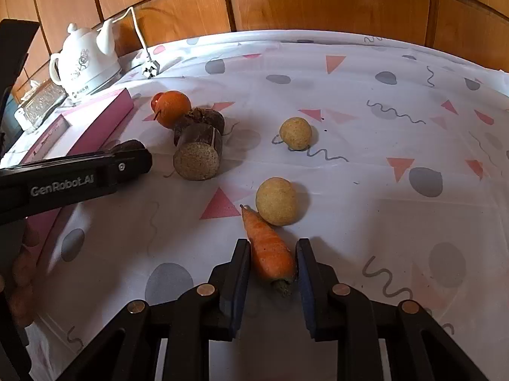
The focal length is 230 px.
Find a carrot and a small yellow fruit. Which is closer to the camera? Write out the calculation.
Carrot: at (272, 258), depth ≈ 10.9 cm
Small yellow fruit: at (276, 195), depth ≈ 13.3 cm
Compare the depths: 10.9 < 13.3
Closer: carrot
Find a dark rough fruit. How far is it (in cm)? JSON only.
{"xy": [198, 115], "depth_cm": 19.0}
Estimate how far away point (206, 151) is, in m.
0.154
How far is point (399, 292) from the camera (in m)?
0.102
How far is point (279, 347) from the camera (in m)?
0.091
